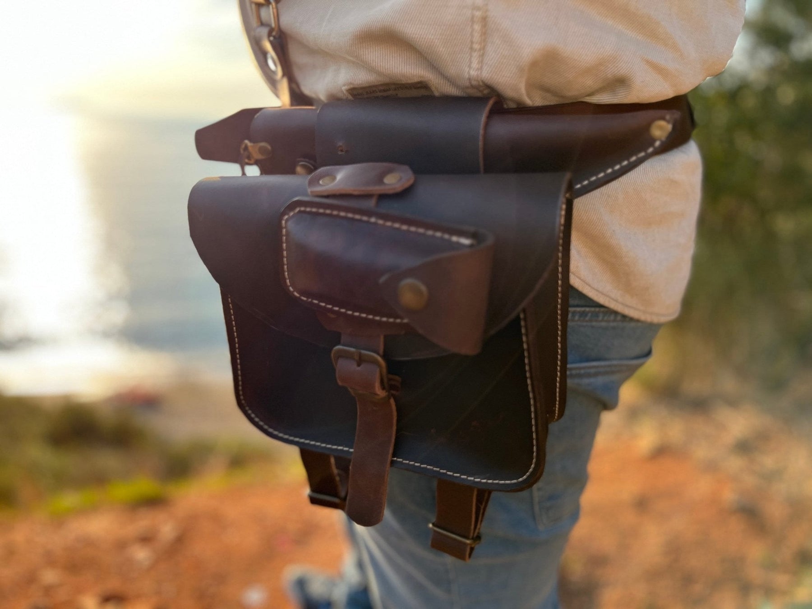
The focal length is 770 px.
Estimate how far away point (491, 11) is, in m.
0.443
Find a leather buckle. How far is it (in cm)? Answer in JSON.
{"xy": [358, 360], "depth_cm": 47.6}
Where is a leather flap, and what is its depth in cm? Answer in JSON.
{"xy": [429, 202], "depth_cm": 43.9}
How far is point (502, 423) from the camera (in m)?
0.469
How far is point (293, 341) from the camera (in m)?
0.531
